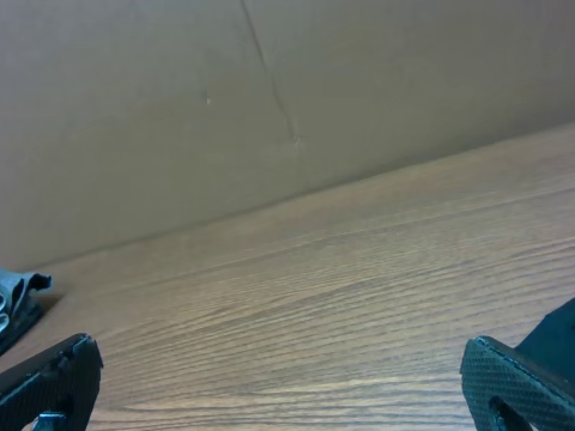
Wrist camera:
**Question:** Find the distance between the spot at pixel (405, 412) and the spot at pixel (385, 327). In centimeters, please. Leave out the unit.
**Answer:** 8.3

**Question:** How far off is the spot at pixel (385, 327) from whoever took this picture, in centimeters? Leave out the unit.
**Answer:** 34.3

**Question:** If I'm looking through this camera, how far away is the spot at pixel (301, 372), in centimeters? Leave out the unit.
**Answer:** 33.2

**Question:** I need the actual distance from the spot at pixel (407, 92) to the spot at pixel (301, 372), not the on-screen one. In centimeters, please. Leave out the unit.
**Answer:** 41.0

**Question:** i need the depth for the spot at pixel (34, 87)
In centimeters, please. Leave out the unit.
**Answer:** 59.5

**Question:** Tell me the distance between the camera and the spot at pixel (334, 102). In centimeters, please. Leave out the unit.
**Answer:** 56.7

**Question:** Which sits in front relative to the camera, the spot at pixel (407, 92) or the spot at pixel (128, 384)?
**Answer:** spot at pixel (128, 384)

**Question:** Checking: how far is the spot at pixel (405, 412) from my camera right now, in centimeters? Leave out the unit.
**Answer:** 26.9

